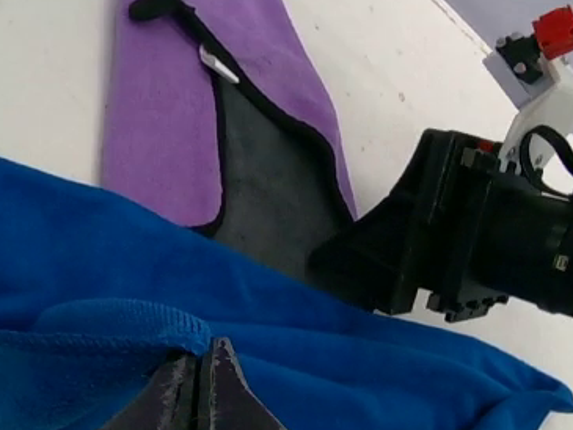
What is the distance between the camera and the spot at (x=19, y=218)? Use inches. approximately 11.1 in
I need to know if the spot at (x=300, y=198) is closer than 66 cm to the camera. yes
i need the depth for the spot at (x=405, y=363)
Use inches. approximately 15.9 in
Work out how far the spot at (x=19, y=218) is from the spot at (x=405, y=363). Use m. approximately 0.257 m
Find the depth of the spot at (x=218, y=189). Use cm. approximately 36.8 cm
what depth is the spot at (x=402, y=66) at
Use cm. approximately 54.5 cm
